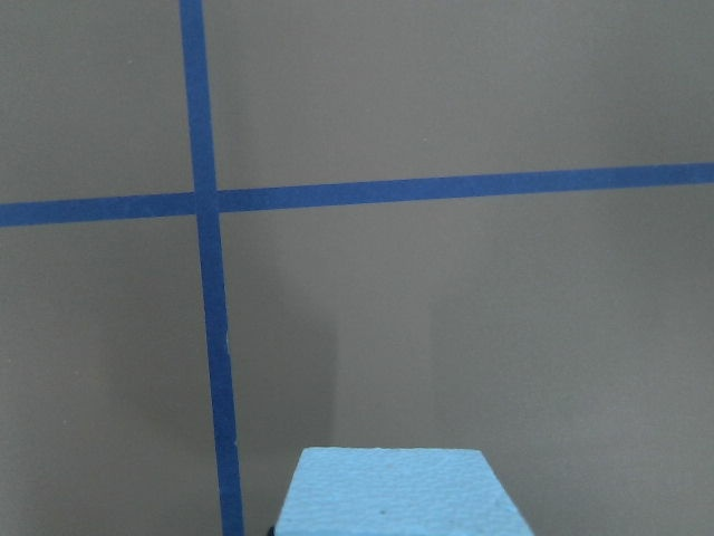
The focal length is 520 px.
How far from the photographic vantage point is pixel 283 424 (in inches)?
9.50

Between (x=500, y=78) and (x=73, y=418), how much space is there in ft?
0.820

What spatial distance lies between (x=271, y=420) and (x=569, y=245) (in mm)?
164

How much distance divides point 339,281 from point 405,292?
0.031 m

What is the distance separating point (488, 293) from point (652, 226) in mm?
87

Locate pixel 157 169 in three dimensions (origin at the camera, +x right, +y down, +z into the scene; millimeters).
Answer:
(-89, -45, 231)

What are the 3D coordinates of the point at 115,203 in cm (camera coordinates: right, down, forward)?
(-10.7, -3.0, 23.0)

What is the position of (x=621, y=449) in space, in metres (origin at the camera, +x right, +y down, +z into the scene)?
(0.131, 0.089, 0.256)

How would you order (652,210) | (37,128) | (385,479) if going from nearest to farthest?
(385,479), (37,128), (652,210)

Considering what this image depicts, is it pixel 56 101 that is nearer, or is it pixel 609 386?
pixel 56 101

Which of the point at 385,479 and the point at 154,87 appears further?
the point at 154,87

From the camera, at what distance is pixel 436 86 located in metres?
0.239

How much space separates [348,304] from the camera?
0.241m

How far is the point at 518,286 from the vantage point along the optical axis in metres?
0.248

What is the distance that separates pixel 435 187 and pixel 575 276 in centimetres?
8.1

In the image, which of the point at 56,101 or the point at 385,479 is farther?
the point at 56,101

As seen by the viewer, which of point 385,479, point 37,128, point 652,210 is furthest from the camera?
point 652,210

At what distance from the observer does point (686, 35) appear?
0.248 meters

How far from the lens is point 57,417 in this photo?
0.763ft

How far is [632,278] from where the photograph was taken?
0.827 ft

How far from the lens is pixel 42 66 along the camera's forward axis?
8.85 inches

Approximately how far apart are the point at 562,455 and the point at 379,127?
18.1 centimetres

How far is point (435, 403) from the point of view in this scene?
0.247 meters
